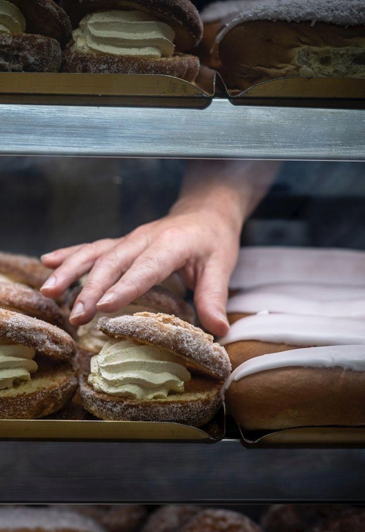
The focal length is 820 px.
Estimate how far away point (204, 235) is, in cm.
62.7
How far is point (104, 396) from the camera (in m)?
0.492
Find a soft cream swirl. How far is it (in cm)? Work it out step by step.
Location: (124, 35)
Endpoints: (73, 32), (174, 37)
Span in the image = sqrt((174 - 73)^2 + (37 - 32)^2) = 101 px
Physical span: about 6.2 cm
Depth = focal length * physical span / span in the image = 820 * 6.2 / 101 = 50.3 cm
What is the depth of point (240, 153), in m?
0.476
